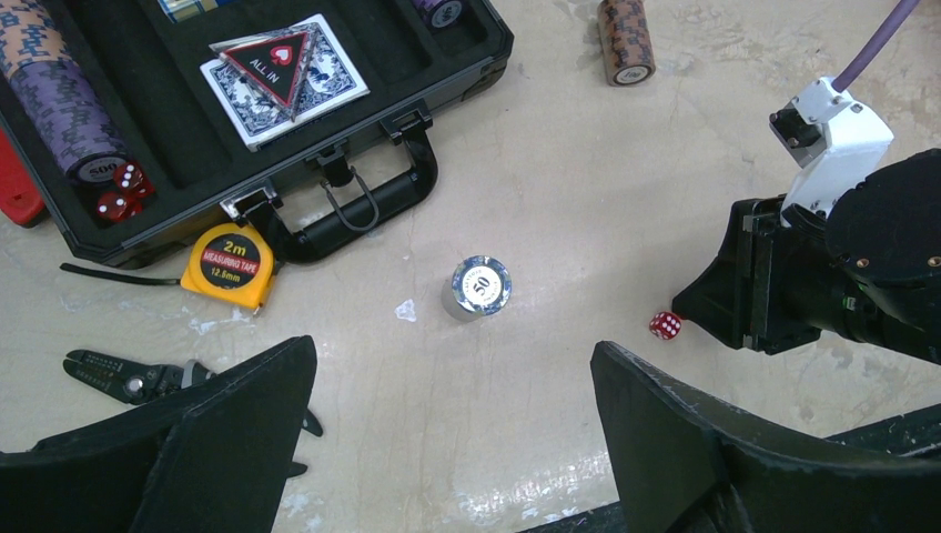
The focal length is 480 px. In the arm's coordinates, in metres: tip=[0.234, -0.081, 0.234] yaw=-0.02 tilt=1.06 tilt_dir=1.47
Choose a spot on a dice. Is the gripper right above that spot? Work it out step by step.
Dice: pixel (119, 208)
Going straight down, the gripper lands at: (422, 362)
Gap right in the picture ≈ -0.199 m
Gap up in the picture ≈ 0.093 m
Picture right, in the arm's axes = (cos(yaw), sin(yaw)) = (cos(-0.02), sin(-0.02)) = (1.000, -0.020)
Picture up, in the arm's axes = (-sin(yaw), cos(yaw)) = (0.020, 1.000)
Move = gap right × picture right + gap up × picture up = -0.199 × (1.000, -0.020) + 0.093 × (0.020, 1.000) = (-0.197, 0.097) m
New position = tip + move = (0.234, -0.081) + (-0.197, 0.097) = (0.037, 0.016) m
Distance to move = √((-0.197)² + 0.097²) = 0.220 m
Lined up (within 0.02 m)? 0.220 ≥ 0.02, so no
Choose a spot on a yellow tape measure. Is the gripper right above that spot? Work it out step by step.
Yellow tape measure: pixel (230, 269)
Going straight down, the gripper lands at: (422, 362)
Gap right in the picture ≈ -0.137 m
Gap up in the picture ≈ 0.061 m
Picture right, in the arm's axes = (cos(yaw), sin(yaw)) = (cos(-0.02), sin(-0.02)) = (1.000, -0.020)
Picture up, in the arm's axes = (-sin(yaw), cos(yaw)) = (0.020, 1.000)
Move = gap right × picture right + gap up × picture up = -0.137 × (1.000, -0.020) + 0.061 × (0.020, 1.000) = (-0.136, 0.064) m
New position = tip + move = (0.234, -0.081) + (-0.136, 0.064) = (0.098, -0.017) m
Distance to move = √((-0.136)² + 0.064²) = 0.150 m
Lined up (within 0.02 m)? 0.150 ≥ 0.02, so no
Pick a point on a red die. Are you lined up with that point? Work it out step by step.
Red die: pixel (132, 182)
Going straight down, the gripper lands at: (422, 362)
Gap right in the picture ≈ -0.193 m
Gap up in the picture ≈ 0.111 m
Picture right, in the arm's axes = (cos(yaw), sin(yaw)) = (cos(-0.02), sin(-0.02)) = (1.000, -0.020)
Picture up, in the arm's axes = (-sin(yaw), cos(yaw)) = (0.020, 1.000)
Move = gap right × picture right + gap up × picture up = -0.193 × (1.000, -0.020) + 0.111 × (0.020, 1.000) = (-0.191, 0.115) m
New position = tip + move = (0.234, -0.081) + (-0.191, 0.115) = (0.043, 0.034) m
Distance to move = √((-0.191)² + 0.115²) = 0.223 m
Lined up (within 0.02 m)? 0.223 ≥ 0.02, so no
